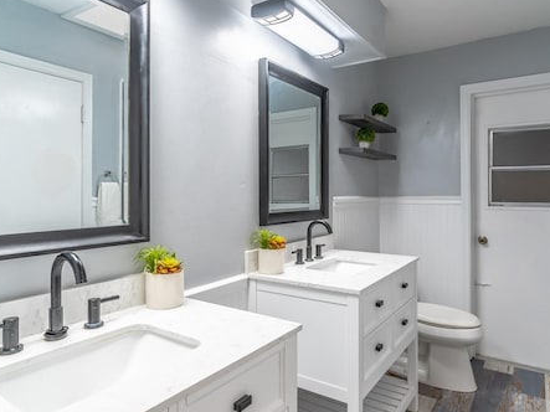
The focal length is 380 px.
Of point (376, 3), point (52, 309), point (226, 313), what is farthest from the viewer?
point (376, 3)

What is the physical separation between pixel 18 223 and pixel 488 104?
3.02 meters

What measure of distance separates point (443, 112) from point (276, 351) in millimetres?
2555

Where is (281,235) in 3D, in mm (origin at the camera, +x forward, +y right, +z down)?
(2043, 34, 152)

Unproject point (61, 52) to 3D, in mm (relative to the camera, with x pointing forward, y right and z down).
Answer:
(1122, -629, -453)

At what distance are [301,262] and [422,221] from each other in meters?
1.46

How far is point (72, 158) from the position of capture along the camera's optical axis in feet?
3.77

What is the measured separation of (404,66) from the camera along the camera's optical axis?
3.10 metres

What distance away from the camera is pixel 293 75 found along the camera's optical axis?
204 centimetres

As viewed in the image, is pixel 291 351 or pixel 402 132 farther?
pixel 402 132

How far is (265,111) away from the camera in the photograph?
1.84 meters

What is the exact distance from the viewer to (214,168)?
161cm

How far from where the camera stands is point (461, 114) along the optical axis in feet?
9.37

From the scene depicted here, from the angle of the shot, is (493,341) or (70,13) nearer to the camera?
(70,13)

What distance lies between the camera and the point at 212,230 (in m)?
1.62

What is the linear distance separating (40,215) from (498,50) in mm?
3053

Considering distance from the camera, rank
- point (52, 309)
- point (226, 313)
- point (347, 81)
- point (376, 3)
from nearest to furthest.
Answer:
point (52, 309), point (226, 313), point (376, 3), point (347, 81)

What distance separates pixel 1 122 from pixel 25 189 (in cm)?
18

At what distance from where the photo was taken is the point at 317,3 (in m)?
1.63

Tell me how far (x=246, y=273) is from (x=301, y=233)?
519mm

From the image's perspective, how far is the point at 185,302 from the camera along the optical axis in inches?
53.7

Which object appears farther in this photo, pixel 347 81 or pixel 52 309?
pixel 347 81

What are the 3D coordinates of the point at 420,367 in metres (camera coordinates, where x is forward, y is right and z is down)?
(2.53, 0.94, 1.05)
